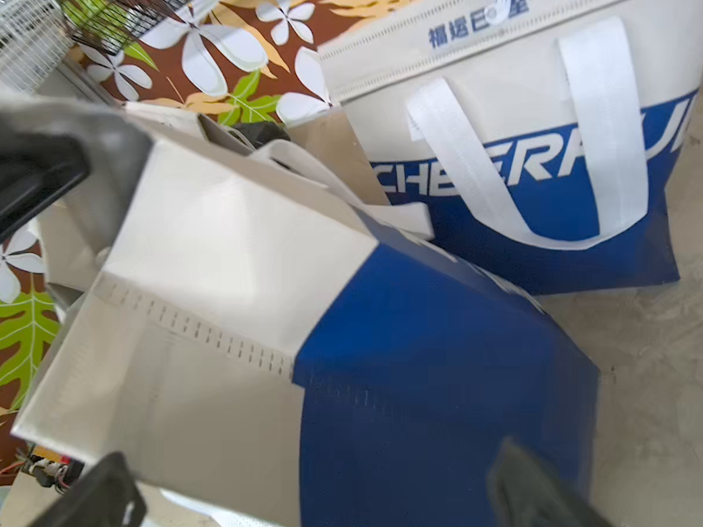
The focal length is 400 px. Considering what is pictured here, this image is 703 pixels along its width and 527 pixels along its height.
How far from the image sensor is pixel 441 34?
8.96 inches

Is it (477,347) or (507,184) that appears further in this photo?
(507,184)

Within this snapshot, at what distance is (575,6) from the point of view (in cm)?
20.1

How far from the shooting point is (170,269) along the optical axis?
0.126m

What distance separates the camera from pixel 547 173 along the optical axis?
0.845 ft

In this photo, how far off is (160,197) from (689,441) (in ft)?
1.165

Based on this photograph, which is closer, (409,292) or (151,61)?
(409,292)

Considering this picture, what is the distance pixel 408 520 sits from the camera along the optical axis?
0.156 meters

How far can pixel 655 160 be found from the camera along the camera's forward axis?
0.764ft

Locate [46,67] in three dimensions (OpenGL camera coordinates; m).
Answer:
(-0.499, 0.298, -0.587)

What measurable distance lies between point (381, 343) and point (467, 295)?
4.3 cm

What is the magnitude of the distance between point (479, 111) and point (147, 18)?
2.163ft

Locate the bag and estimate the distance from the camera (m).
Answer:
(360,373), 0.160 m

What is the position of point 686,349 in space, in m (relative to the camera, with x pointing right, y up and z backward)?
(0.241, -0.057, -0.316)

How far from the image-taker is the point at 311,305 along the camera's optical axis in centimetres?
14.5

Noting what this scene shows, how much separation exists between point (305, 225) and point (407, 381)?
0.253 ft

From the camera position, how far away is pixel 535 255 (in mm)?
305

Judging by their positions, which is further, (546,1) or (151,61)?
(151,61)
